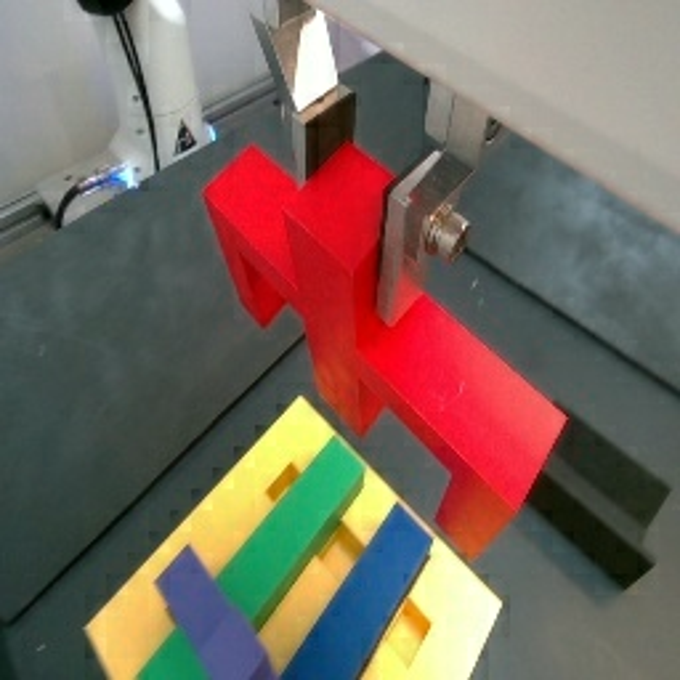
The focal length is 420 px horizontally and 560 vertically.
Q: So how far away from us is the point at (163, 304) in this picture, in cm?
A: 44.1cm
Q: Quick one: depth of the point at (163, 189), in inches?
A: 17.6in
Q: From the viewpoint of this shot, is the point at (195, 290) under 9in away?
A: nope
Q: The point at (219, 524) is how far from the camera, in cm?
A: 35.8cm
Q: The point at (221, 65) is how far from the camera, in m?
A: 0.952m
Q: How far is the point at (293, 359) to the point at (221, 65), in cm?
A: 68.5cm
